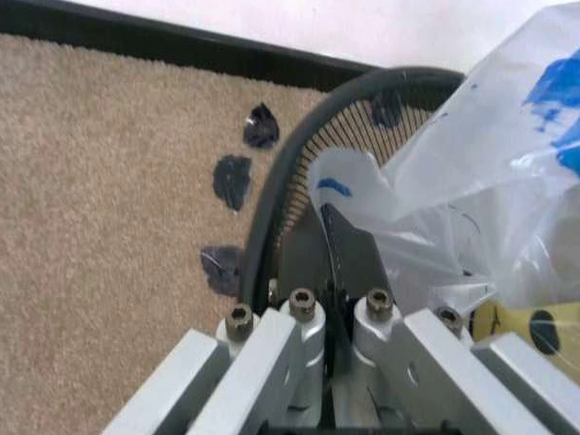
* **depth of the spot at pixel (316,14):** 16.0 inches.
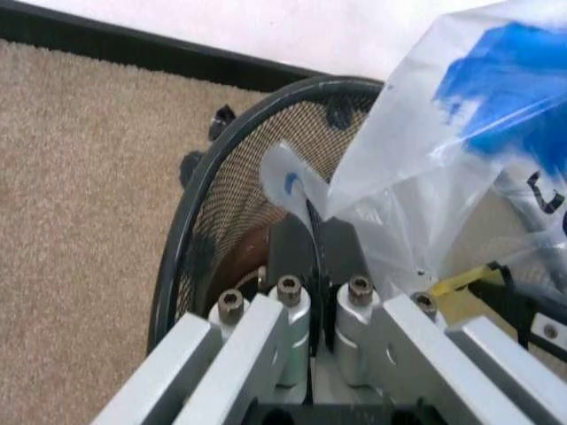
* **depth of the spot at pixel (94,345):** 12.5 inches.
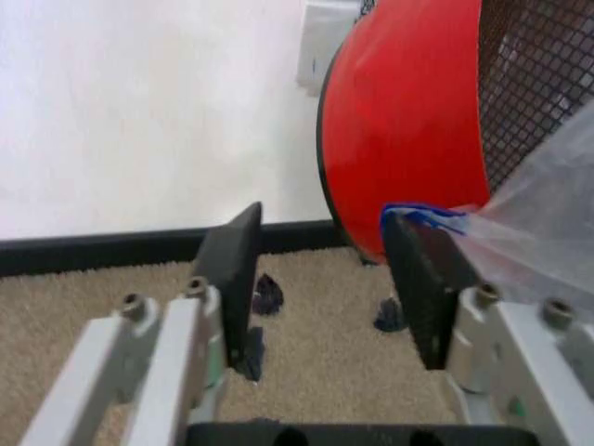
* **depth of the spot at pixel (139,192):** 16.0 inches.
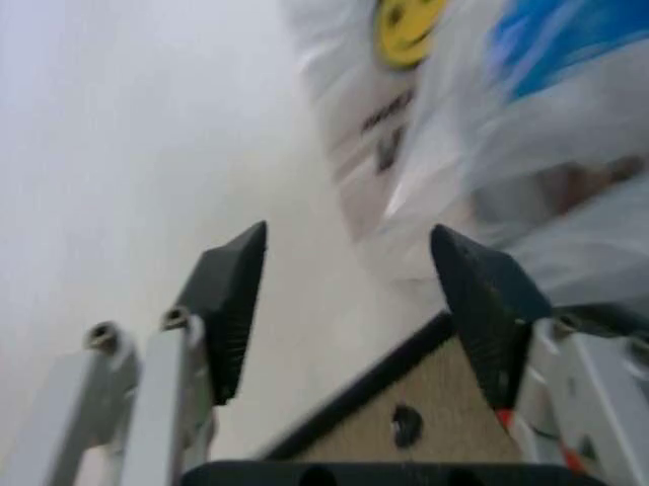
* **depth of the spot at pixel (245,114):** 15.1 inches.
